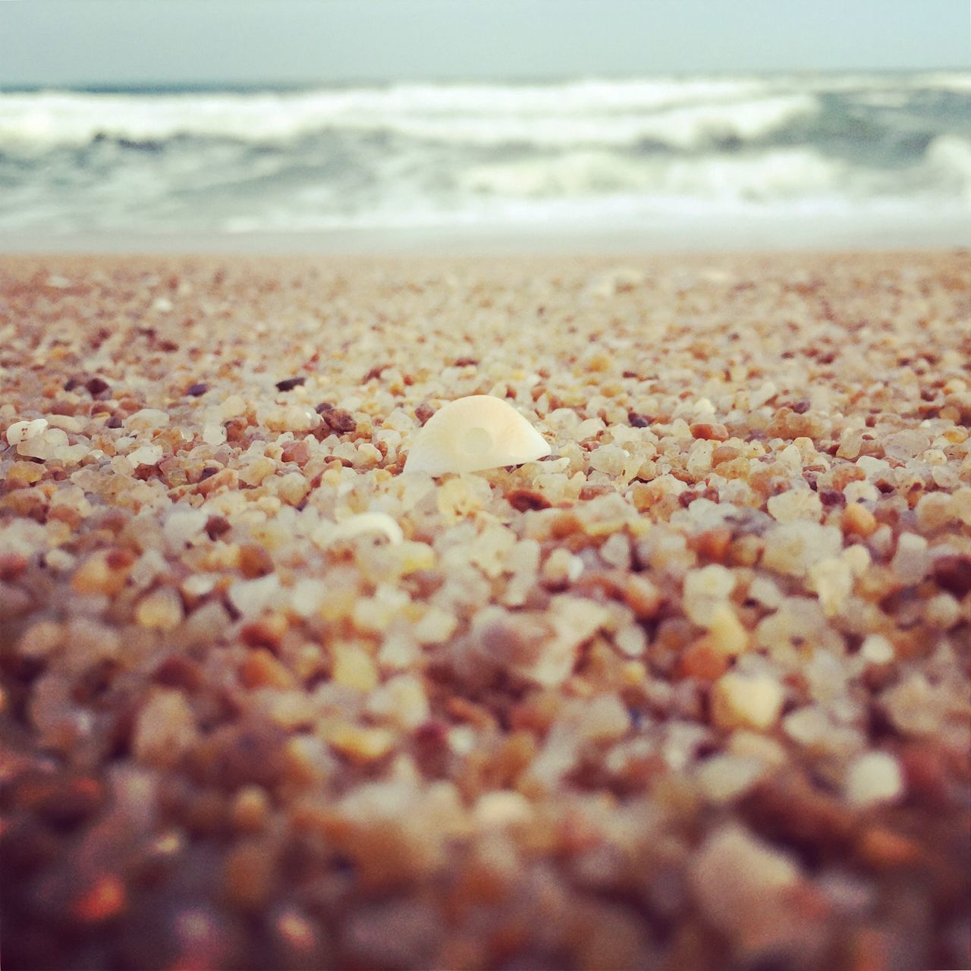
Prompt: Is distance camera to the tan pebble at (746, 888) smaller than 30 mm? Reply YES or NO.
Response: NO

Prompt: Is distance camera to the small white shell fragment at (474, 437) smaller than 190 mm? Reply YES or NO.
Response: YES

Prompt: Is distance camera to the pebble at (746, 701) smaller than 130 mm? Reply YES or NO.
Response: YES

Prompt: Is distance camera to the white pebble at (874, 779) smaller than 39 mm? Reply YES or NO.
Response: NO

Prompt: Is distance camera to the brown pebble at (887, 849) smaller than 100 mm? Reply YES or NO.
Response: YES

